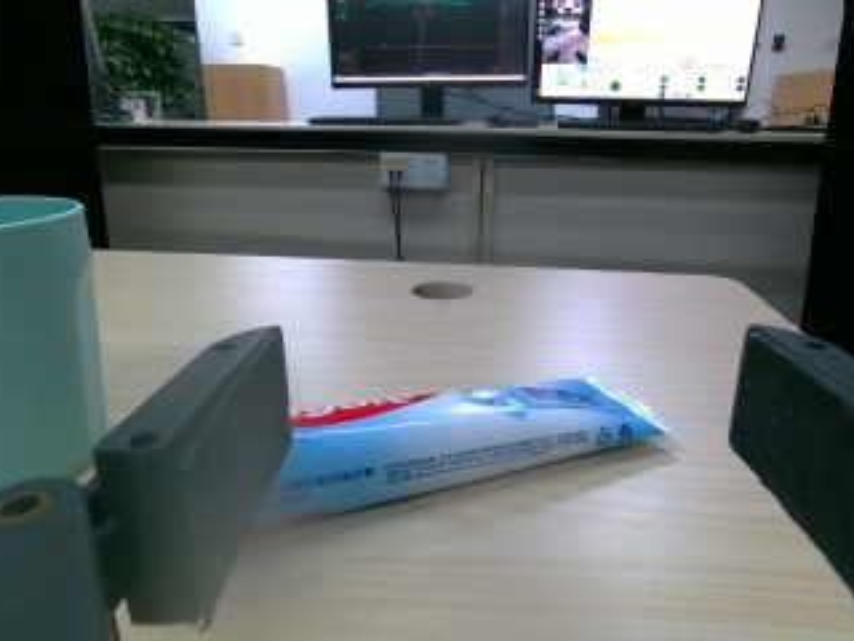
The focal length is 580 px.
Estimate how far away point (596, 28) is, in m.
1.556
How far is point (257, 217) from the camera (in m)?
1.503
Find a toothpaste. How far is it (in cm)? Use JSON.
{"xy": [396, 447], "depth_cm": 20.4}
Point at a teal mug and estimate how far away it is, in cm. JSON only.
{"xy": [1, 383], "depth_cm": 19.0}
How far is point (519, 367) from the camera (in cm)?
32.7
